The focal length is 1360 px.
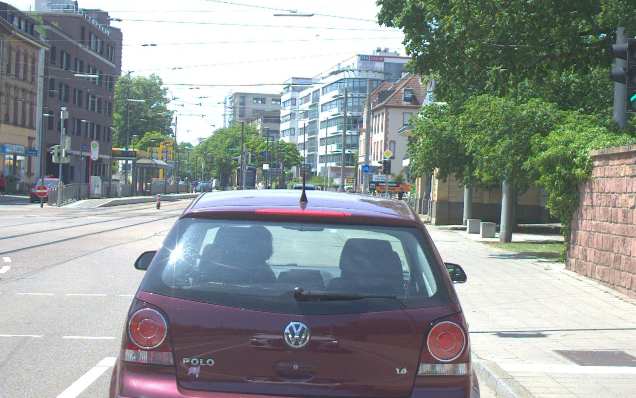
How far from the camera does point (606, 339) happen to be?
1378 cm

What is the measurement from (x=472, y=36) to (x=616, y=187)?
29.0 ft

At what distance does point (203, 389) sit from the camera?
5.56m

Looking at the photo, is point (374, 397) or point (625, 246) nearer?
point (374, 397)

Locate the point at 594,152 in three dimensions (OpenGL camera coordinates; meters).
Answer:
(4.43, 0.74, -21.83)

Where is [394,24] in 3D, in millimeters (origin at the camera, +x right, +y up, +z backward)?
(1612, 3652, -28789)

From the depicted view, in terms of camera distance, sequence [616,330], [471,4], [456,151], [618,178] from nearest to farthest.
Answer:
1. [616,330]
2. [618,178]
3. [471,4]
4. [456,151]

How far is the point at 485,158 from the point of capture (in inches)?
1675

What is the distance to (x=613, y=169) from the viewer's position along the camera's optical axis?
21001 mm

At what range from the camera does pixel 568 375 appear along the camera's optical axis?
10792 mm

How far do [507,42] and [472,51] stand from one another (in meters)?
1.44

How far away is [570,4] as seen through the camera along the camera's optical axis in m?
28.1

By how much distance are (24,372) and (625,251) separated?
462 inches

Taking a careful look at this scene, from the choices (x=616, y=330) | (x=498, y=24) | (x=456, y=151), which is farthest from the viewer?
(x=456, y=151)

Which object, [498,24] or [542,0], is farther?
[498,24]

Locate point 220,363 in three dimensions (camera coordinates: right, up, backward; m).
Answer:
(-0.40, -0.66, -5.55)

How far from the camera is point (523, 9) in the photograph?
2724 cm

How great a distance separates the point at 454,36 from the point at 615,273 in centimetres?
925

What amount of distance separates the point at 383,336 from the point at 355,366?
18 centimetres

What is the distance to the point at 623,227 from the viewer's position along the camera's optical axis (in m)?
20.2

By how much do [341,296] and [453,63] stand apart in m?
23.2

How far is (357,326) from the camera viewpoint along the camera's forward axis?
5617 mm

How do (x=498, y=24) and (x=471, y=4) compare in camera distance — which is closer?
(x=471, y=4)
